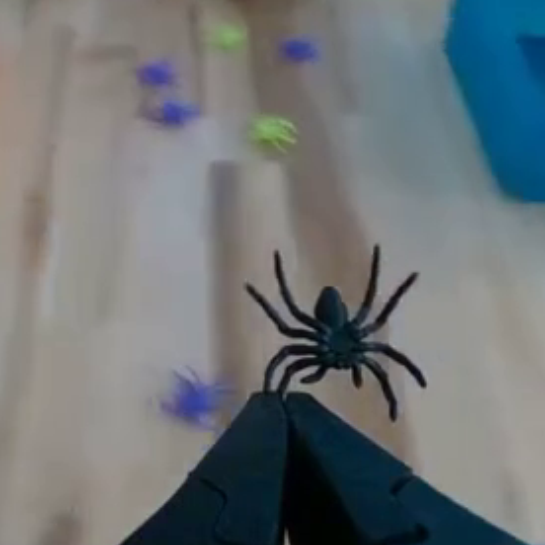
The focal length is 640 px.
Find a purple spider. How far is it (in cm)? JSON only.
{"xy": [196, 401], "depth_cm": 29.5}
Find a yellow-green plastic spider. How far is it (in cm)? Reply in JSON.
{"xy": [275, 131], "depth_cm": 40.0}
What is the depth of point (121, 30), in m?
0.45
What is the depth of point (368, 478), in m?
0.07
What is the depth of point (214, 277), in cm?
33.5
